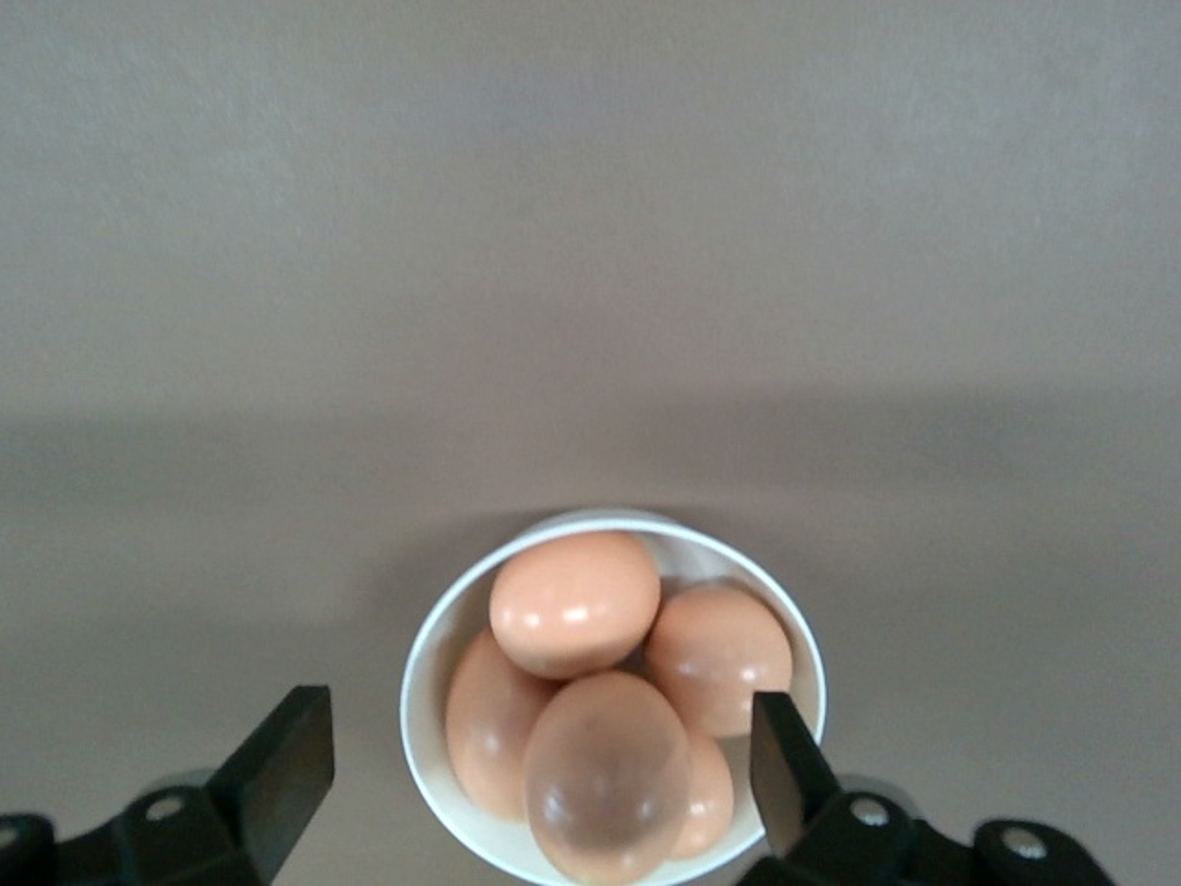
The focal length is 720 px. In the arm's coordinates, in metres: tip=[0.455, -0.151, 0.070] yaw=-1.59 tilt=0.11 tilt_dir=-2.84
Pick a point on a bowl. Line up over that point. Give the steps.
Bowl: at (691, 558)
Going straight down, the gripper lands at: (549, 651)
Error right in the image ≈ 0.043 m
Error up in the image ≈ 0.013 m
Image right, in the arm's axes = (cos(yaw), sin(yaw)) = (cos(-1.59), sin(-1.59)) = (-0.019, -1.000)
Image up, in the arm's axes = (-sin(yaw), cos(yaw)) = (1.000, -0.019)
Move = error right · image right + error up · image up = 0.043 · (-0.019, -1.000) + 0.013 · (1.000, -0.019) = (0.012, -0.043) m
New position = tip + move = (0.455, -0.151) + (0.012, -0.043) = (0.467, -0.194) m
Length of the move = √(0.012² + (-0.043)²) = 0.045 m
Lined up before the move (within 0.02 m)? 0.045 ≥ 0.02, so no
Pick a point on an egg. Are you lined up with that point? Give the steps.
Egg: at (576, 598)
Going straight down, the gripper lands at: (549, 651)
Error right in the image ≈ 0.008 m
Error up in the image ≈ 0.013 m
Image right, in the arm's axes = (cos(yaw), sin(yaw)) = (cos(-1.59), sin(-1.59)) = (-0.019, -1.000)
Image up, in the arm's axes = (-sin(yaw), cos(yaw)) = (1.000, -0.019)
Move = error right · image right + error up · image up = 0.008 · (-0.019, -1.000) + 0.013 · (1.000, -0.019) = (0.013, -0.008) m
New position = tip + move = (0.455, -0.151) + (0.013, -0.008) = (0.468, -0.159) m
Length of the move = √(0.013² + (-0.008)²) = 0.015 m
Lined up (within 0.02 m)? 0.015 < 0.02, so yes
